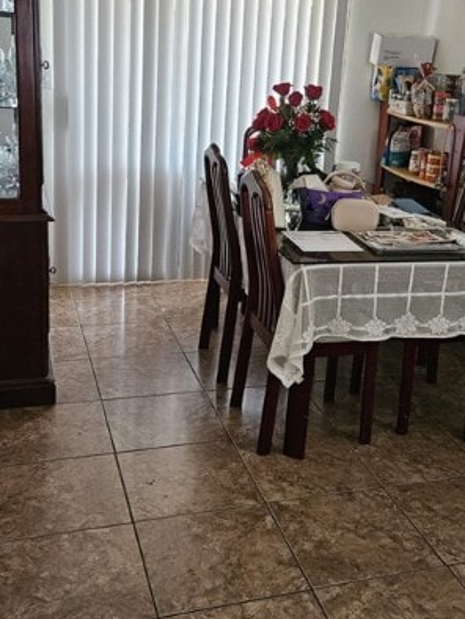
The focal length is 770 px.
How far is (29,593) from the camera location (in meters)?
2.23

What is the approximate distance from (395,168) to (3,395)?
261 cm

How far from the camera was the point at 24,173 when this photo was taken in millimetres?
2993

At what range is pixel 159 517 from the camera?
2.57 m

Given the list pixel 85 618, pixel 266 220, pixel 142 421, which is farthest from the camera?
pixel 142 421

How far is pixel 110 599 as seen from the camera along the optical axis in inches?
87.1

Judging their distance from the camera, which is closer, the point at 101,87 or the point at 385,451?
the point at 385,451

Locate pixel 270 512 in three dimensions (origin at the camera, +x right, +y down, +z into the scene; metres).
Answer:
(0.13, 0.66, 2.60)

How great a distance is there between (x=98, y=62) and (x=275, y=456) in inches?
98.7

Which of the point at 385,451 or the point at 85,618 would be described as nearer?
the point at 85,618

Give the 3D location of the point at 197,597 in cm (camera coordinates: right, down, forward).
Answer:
(-9, 79, 222)

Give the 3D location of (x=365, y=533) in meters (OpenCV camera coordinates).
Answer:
(0.43, 0.71, 2.51)

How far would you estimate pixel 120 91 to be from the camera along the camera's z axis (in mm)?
4354

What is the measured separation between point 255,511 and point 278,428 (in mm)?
619

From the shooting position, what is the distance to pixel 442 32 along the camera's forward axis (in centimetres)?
455

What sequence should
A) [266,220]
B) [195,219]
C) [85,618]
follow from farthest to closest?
[195,219]
[266,220]
[85,618]

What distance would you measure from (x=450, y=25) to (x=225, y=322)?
8.01 ft

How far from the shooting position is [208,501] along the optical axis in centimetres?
265

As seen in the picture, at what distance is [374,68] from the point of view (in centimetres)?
464

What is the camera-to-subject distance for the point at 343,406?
11.1 feet

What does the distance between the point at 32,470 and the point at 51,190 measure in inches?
80.6

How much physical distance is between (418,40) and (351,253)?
7.97 feet

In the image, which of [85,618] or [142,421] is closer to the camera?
[85,618]
